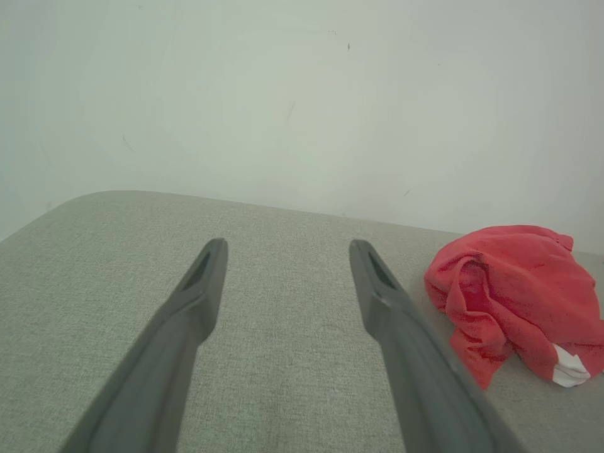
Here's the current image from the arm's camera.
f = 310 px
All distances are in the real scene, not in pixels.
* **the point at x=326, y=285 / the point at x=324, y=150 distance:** 14.8 inches
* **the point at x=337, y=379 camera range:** 8.5 inches
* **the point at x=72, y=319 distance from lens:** 8.7 inches
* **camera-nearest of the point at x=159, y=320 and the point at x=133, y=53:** the point at x=159, y=320
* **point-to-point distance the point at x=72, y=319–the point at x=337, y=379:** 8.3 inches
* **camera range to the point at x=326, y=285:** 11.8 inches
